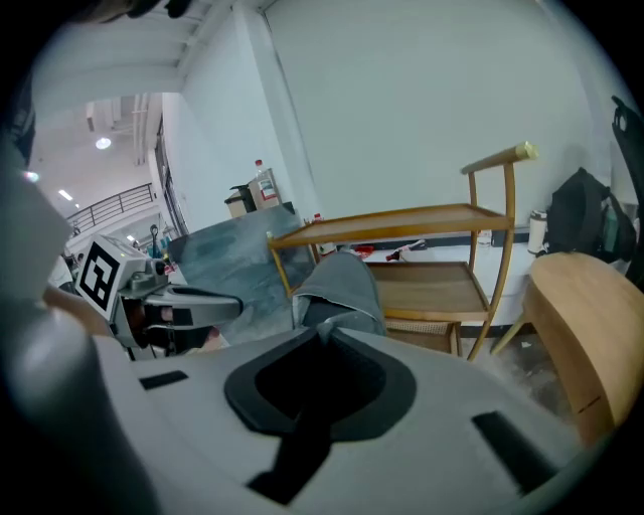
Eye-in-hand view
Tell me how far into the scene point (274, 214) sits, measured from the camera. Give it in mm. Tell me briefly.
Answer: Roughly 589 mm.
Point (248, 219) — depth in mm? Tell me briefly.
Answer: Roughly 495 mm from the viewpoint.
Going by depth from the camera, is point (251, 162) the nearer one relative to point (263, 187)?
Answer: No.
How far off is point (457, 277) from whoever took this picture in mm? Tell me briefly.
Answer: Depth: 406 mm.
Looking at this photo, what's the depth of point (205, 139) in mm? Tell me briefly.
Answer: Somewhere near 910 mm.
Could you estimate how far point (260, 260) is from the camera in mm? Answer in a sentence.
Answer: I'd estimate 529 mm.
